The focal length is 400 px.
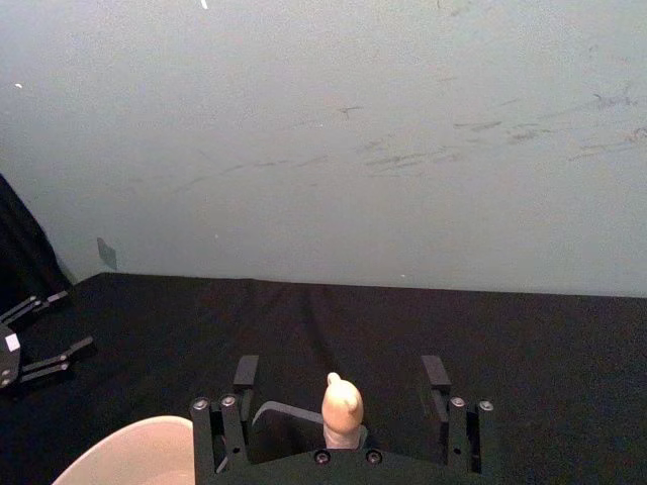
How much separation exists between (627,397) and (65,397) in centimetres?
58.1

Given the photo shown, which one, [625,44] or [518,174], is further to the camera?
[518,174]

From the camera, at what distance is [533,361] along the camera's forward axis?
0.334 m

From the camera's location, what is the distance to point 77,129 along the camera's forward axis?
626 millimetres

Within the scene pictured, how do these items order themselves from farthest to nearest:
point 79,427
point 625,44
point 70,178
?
1. point 70,178
2. point 79,427
3. point 625,44

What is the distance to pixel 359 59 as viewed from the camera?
0.372 metres

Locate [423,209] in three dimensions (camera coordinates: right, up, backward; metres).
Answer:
(0.109, 0.036, -0.425)

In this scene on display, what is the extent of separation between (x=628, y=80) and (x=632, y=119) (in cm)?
3.0

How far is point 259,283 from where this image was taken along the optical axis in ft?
1.949

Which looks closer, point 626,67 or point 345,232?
point 626,67

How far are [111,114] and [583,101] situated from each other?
57.7 cm

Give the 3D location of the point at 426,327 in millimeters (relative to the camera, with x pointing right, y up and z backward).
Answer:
(107, -87, -407)

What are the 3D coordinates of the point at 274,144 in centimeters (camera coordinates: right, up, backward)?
(-5.5, 11.5, -46.8)

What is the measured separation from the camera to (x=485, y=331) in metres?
0.378

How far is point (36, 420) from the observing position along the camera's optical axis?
1.516ft

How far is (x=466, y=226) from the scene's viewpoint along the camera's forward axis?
16.22 inches

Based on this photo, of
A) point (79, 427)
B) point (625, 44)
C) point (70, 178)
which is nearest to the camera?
point (625, 44)

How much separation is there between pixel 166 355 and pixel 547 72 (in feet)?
1.652

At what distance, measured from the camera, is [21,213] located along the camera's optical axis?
2.789 feet

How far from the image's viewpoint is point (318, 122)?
0.427 metres

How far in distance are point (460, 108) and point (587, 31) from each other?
0.102 meters

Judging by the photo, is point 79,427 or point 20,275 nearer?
point 79,427

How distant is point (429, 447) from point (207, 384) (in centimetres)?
24.2
